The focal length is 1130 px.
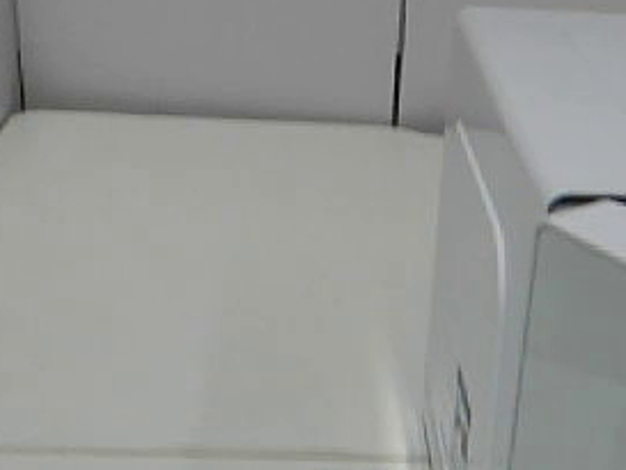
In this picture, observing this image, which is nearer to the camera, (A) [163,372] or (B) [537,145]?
(B) [537,145]

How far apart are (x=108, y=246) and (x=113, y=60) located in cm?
23.3

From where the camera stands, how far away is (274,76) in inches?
39.97

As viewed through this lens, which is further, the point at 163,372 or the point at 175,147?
the point at 175,147

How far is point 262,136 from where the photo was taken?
107.2 centimetres

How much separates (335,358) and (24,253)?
0.27m

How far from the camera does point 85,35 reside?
3.317ft

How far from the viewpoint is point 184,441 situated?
2.087ft

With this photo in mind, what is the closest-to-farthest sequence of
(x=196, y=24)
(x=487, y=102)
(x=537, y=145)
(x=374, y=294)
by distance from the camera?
(x=537, y=145) → (x=487, y=102) → (x=374, y=294) → (x=196, y=24)

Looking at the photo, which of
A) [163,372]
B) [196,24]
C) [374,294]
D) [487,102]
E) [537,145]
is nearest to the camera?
[537,145]

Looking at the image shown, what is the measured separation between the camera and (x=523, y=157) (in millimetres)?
365

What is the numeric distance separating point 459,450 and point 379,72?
58.8 centimetres

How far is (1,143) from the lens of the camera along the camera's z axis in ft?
3.40

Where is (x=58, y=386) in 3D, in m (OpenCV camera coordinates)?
(-0.153, 0.091, 0.687)

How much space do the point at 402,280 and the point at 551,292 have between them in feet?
1.58

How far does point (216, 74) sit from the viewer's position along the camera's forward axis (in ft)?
3.34

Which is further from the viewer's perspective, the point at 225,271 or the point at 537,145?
the point at 225,271

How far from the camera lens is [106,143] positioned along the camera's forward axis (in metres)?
1.05

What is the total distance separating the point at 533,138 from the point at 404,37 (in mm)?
633

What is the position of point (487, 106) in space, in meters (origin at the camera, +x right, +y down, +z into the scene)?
(0.066, -0.049, 0.427)

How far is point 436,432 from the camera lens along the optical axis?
570 mm

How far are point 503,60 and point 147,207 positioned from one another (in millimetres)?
518

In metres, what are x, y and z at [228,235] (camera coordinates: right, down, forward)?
(-0.066, 0.000, 0.881)
